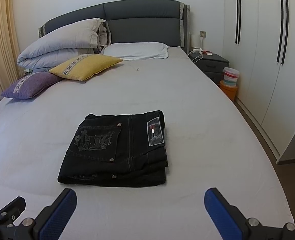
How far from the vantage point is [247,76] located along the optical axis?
1.677 m

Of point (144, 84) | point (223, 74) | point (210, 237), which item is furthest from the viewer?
point (223, 74)

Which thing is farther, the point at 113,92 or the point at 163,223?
the point at 113,92

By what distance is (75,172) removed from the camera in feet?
1.005

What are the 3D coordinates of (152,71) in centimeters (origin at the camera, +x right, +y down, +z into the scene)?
(3.5, -32.3, 100.4)

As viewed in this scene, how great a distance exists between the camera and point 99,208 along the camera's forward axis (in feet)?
0.855

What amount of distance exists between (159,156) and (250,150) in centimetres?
28.5

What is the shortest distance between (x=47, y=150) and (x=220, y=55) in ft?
8.773

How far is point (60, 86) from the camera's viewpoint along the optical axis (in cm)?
89.1

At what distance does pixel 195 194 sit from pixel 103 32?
1.898m

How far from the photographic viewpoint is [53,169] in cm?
34.1

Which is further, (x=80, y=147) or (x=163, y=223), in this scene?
(x=80, y=147)

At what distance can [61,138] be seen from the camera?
44.6 cm

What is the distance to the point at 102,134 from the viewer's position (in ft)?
1.337

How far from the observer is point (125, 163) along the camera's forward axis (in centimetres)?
32.3

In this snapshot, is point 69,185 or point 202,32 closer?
point 69,185

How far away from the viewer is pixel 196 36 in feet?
6.863

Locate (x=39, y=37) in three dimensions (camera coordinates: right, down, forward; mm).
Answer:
(-1560, -1324, 1694)

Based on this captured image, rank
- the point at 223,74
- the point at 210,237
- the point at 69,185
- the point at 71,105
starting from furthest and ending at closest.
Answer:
the point at 223,74
the point at 71,105
the point at 69,185
the point at 210,237

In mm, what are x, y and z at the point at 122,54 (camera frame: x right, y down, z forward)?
(-244, -663, 1475)

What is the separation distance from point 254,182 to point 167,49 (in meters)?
1.751

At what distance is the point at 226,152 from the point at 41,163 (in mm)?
518

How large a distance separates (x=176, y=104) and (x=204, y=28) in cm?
215.6
